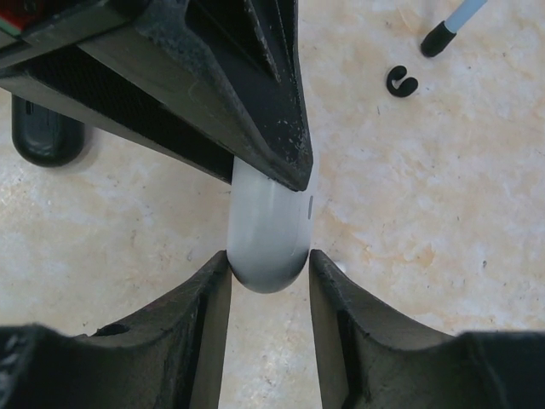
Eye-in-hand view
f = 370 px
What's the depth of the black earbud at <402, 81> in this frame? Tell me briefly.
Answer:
Close to 0.314 m.
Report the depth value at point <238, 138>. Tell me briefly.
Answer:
0.089 m from the camera.
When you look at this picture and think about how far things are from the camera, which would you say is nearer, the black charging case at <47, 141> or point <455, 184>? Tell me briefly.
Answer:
Closer: the black charging case at <47, 141>
